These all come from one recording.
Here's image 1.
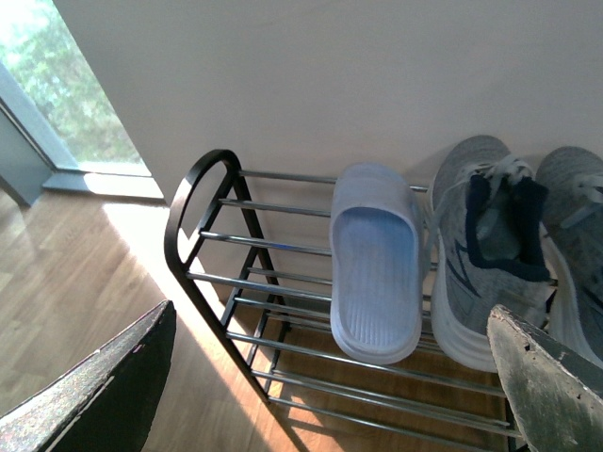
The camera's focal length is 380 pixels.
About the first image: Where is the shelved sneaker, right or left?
right
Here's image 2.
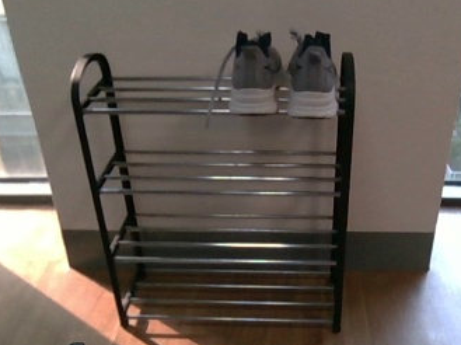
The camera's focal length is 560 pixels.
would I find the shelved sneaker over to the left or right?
right
